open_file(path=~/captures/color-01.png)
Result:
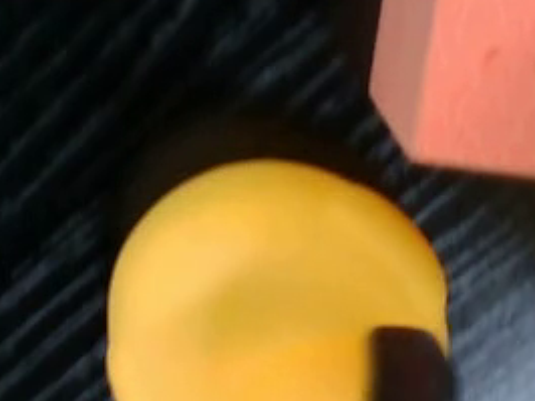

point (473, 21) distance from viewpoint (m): 0.127
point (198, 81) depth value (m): 0.167
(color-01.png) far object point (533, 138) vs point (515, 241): point (515, 241)
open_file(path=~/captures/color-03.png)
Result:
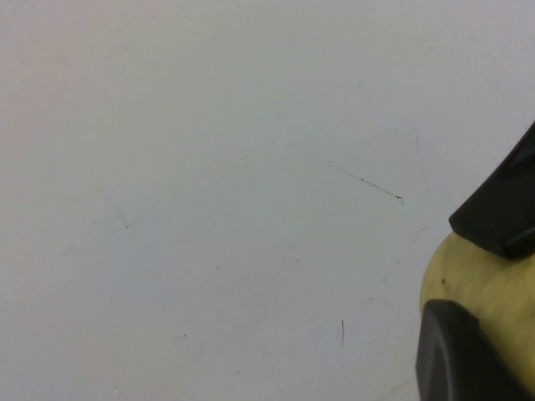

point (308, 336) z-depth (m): 0.521
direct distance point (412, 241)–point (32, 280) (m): 0.385
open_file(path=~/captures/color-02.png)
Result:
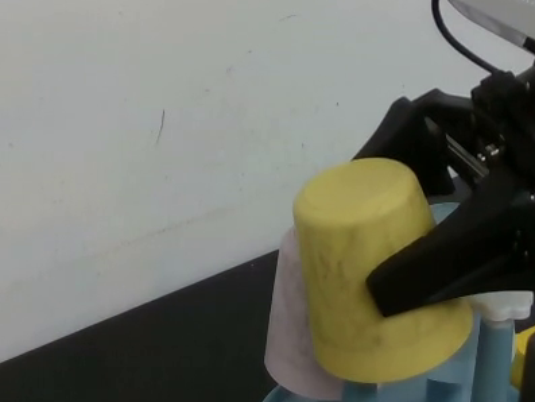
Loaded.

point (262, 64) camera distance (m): 0.662
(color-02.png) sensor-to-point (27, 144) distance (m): 0.559
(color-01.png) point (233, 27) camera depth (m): 0.166
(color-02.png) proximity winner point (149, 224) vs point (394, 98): point (149, 224)
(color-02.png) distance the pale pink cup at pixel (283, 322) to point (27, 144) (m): 0.236
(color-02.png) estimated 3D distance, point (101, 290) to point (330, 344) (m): 0.309
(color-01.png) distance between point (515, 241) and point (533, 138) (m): 0.047
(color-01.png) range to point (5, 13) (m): 0.163
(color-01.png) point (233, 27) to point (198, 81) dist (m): 0.009
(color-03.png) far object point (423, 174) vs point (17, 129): point (423, 174)
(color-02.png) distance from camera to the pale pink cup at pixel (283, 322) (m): 0.436
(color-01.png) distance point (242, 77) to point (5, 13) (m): 0.034
